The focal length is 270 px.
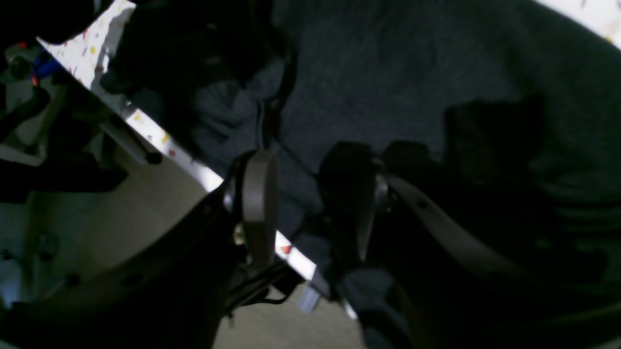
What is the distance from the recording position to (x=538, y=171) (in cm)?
15.1

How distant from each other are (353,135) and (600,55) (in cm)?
13.9

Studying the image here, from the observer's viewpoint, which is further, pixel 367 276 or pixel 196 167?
pixel 196 167

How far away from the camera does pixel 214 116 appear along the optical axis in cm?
22.7

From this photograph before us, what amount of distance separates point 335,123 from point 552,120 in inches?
4.97

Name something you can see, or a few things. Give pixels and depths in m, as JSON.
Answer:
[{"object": "T-shirt", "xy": [388, 72], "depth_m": 0.177}]

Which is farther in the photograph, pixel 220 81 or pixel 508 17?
pixel 220 81

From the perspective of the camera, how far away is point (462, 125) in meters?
0.165

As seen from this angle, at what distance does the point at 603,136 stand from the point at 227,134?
24.4 cm

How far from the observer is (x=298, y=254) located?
0.680ft

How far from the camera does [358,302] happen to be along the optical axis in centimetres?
18.7

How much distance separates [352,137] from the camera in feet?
0.625

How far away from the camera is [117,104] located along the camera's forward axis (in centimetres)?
28.4

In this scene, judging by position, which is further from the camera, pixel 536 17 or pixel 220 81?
pixel 220 81

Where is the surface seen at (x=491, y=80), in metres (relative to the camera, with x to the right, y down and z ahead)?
(0.108, -0.057, 0.159)

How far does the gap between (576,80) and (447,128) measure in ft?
0.220

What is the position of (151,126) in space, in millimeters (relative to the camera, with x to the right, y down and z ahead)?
(-165, -50, 273)

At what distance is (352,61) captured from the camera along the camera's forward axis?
0.597ft
